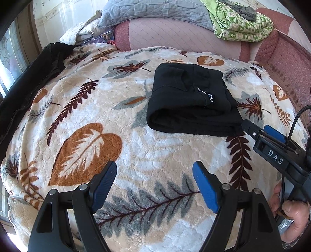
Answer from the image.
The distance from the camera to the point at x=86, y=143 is 18.3 cm.
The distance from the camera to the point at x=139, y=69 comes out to 33.5 cm.
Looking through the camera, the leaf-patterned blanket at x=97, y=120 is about 21.7 cm away.
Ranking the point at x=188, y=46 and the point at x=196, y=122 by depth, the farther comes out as the point at x=188, y=46.
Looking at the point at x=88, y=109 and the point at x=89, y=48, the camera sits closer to the point at x=88, y=109.
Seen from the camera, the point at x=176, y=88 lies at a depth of 18.7 cm.
